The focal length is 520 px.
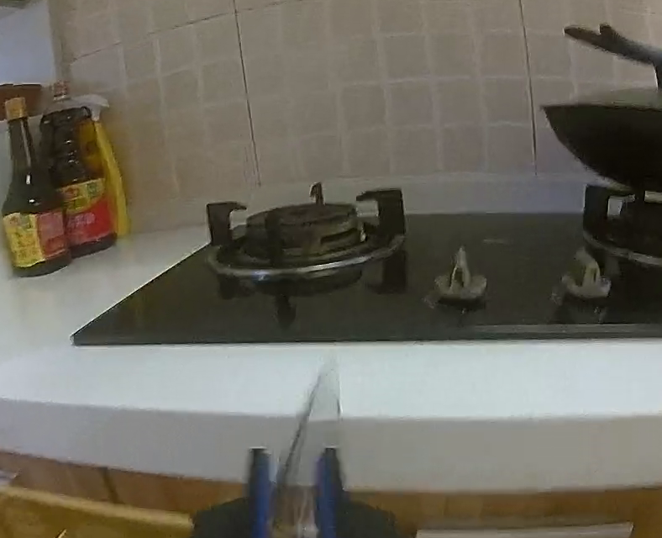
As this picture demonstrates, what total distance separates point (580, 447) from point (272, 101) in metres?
0.713

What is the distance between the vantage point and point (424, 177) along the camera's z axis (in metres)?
0.802

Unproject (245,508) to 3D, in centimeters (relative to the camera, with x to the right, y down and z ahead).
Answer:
(-1.7, 4.7, 9.3)

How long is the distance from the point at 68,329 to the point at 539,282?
418 mm

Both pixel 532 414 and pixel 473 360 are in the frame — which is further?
pixel 473 360

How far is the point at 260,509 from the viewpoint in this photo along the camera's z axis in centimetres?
9.2

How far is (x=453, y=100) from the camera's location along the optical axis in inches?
29.89

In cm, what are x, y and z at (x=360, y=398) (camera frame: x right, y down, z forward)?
(1.7, 7.0, 27.5)

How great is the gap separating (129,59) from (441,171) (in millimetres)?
570

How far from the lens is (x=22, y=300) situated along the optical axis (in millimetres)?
557

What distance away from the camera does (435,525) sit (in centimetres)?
28.2

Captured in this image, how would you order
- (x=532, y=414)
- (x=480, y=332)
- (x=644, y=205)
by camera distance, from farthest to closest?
(x=644, y=205) → (x=480, y=332) → (x=532, y=414)

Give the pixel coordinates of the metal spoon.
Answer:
(316, 424)

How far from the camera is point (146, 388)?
307 mm

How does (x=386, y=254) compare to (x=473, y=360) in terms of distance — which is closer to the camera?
(x=473, y=360)

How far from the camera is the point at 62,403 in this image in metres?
0.296

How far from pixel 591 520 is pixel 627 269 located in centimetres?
25.3

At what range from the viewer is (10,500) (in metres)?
0.161
